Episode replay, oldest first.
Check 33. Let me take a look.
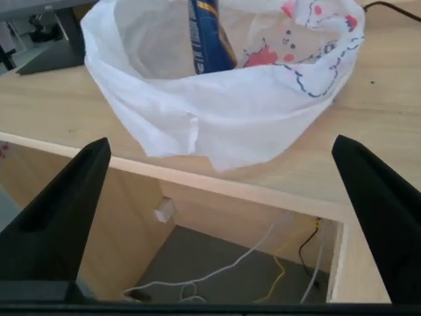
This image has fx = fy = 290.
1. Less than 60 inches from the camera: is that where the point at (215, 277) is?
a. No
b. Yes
b
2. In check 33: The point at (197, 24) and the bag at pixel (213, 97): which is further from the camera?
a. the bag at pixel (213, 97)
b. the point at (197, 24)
b
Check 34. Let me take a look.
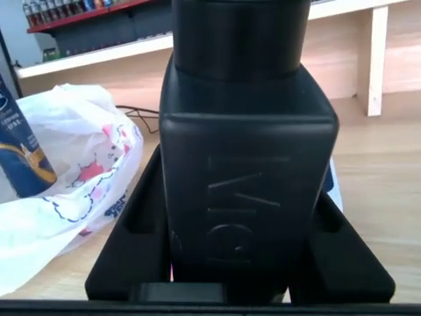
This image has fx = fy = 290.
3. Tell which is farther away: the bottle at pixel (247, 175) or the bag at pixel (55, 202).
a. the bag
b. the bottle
a
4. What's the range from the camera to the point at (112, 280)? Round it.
3 inches.
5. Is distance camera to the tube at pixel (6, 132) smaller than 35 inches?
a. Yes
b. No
a
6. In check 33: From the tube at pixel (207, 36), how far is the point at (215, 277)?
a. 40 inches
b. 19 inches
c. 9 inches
a
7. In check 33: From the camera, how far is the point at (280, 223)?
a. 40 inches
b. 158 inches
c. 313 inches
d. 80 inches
a
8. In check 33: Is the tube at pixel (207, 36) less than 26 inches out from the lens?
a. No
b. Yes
b
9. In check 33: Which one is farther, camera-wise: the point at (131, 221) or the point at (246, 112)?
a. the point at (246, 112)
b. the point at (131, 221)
b
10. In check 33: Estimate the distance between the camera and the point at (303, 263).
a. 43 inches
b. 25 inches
a
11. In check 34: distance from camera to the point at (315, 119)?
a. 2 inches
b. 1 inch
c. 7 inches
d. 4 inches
a
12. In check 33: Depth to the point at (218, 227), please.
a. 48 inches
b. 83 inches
a
